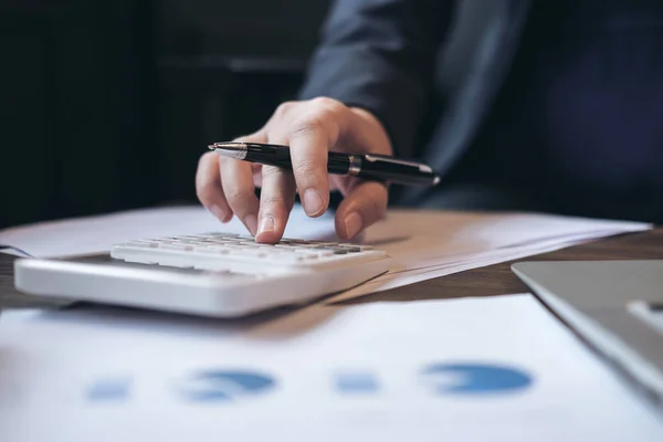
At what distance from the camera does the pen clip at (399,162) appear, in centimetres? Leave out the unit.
67.2

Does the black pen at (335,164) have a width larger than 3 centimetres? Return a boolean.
False

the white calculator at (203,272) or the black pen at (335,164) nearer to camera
white calculator

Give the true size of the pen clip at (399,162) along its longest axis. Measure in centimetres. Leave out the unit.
4.6

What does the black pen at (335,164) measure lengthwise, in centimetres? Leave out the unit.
14.1

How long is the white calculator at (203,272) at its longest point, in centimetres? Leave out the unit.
16.0

